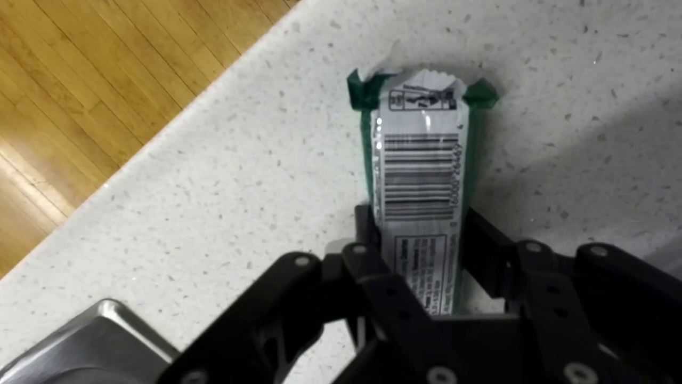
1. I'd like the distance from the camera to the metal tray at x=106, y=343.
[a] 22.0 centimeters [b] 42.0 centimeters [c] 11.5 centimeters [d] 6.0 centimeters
a
